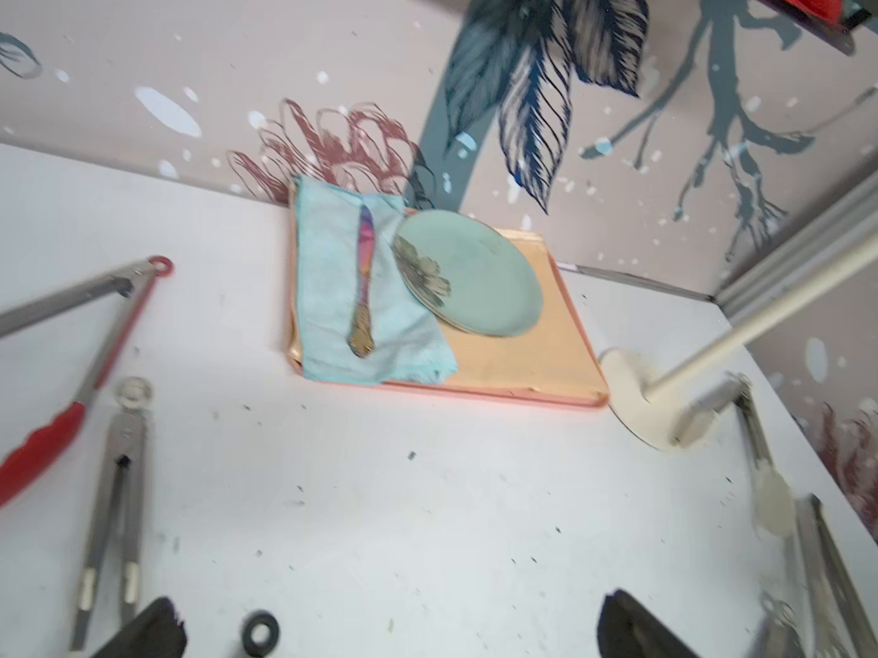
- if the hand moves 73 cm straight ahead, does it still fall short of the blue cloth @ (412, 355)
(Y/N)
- N
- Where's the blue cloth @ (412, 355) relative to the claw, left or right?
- right
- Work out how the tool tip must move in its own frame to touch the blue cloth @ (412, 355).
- right 2.9 cm / down 8.0 cm / forward 30.1 cm
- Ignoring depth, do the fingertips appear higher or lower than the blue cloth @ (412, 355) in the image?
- lower
